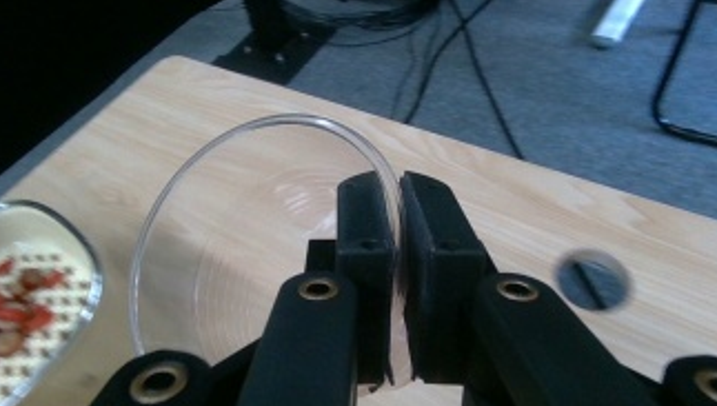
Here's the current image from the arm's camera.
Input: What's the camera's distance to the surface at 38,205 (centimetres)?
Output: About 30.3 centimetres from the camera.
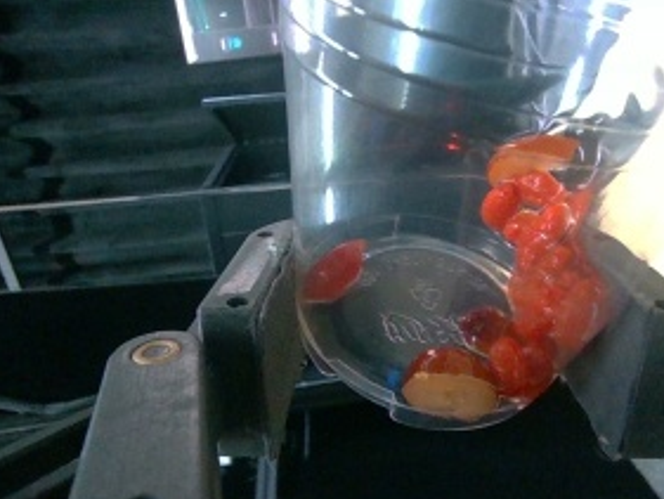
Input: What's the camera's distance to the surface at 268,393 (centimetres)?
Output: About 8.1 centimetres from the camera.
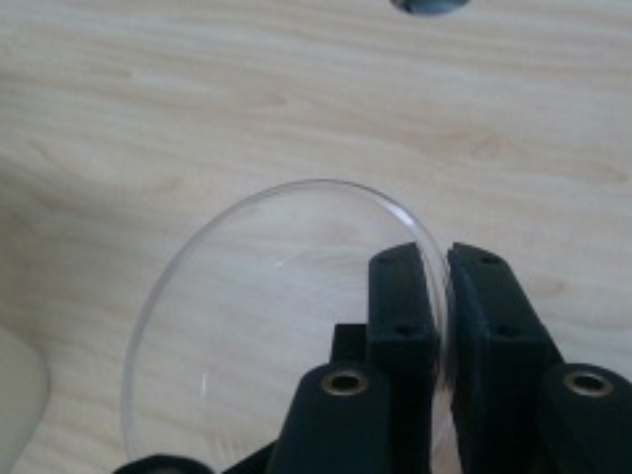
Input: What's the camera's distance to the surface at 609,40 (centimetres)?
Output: About 26.8 centimetres from the camera.
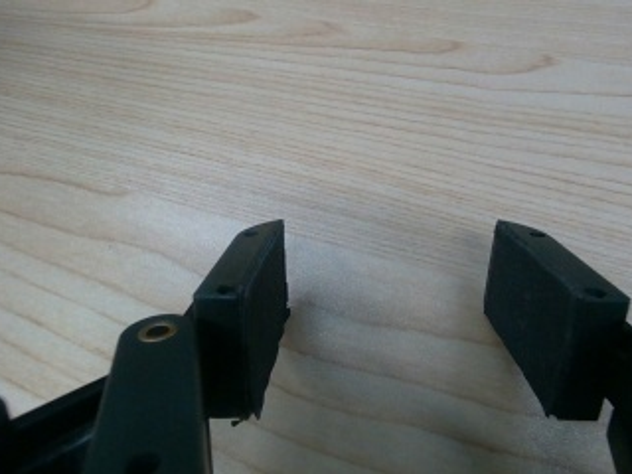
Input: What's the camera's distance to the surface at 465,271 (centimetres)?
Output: About 11.1 centimetres from the camera.
